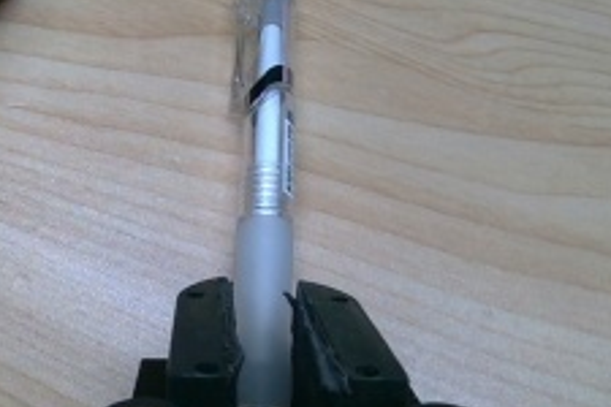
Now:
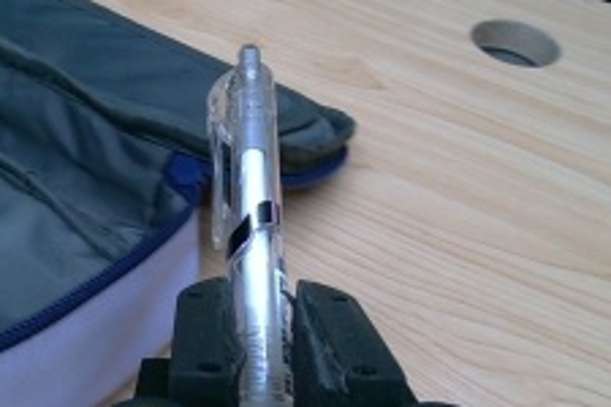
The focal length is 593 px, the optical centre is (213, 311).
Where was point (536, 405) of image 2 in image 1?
[452, 36]
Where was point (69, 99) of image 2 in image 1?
out of view
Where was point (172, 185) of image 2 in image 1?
out of view
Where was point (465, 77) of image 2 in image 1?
out of view
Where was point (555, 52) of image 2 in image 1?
out of view
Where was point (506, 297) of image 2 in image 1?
out of view
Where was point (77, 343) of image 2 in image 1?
out of view
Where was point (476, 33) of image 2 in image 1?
out of view
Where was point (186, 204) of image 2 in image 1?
out of view
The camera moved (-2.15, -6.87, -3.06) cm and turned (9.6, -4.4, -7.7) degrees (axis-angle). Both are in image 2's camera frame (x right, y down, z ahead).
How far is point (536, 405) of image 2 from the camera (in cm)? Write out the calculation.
Same point in image 1: (452, 36)
Lens distortion: small
With the camera's turn undone = (452, 36) rotated by (-9.6, 4.4, 7.7) degrees = (519, 177)
Disparity in y = 177 − 405 = -228 px
Pixels from centre = 177 − 311 = -134 px
Depth = (focal length × move down − pixels from centre × move ahead) ÷ disparity = (593 × (-6.87) − (-134) × (-3.06)) ÷ (-228) = (-4073.91 − 410.04) ÷ (-228) = -4483.95 ÷ (-228) = 19.7 cm
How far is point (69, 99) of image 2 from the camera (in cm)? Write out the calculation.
Same point in image 1: out of view, so can't triangulate
Depth ≈ 22.0 cm
